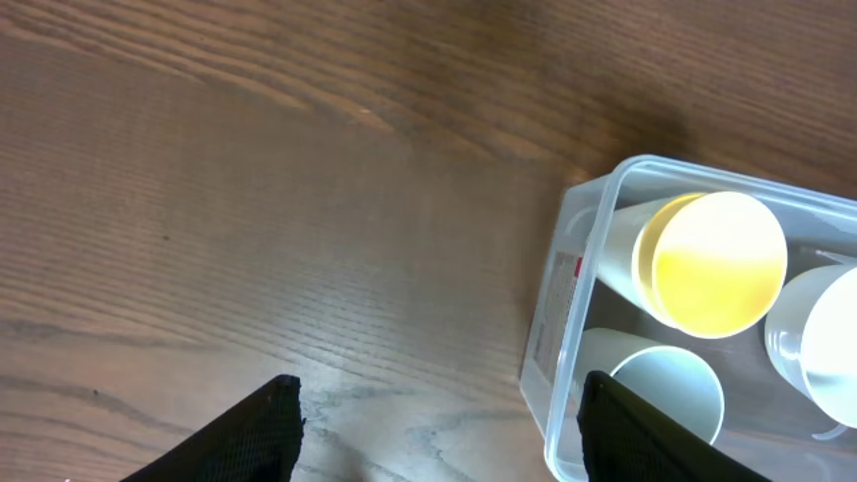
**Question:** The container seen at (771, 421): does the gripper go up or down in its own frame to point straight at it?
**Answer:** Move down.

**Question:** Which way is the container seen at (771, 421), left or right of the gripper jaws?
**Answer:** That's right.

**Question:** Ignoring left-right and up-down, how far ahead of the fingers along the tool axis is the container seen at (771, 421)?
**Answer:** 7 inches from the fingertips.

